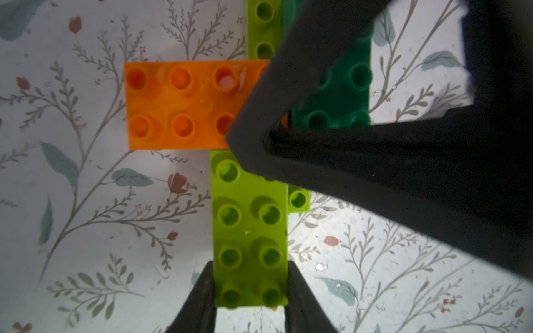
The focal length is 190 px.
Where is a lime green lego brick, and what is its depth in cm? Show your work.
Pixel: (250, 200)
Opposite edges: (213, 229), (286, 227)
Span in pixels = sqrt((286 - 213)^2 + (229 - 227)^2) = 73 px
Actual span ≈ 2.9 cm
Depth = focal length * actual span / span in pixels = 190 * 2.9 / 73 = 7.5 cm
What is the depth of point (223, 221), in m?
0.073
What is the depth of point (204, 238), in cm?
11.2
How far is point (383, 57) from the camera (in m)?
0.107
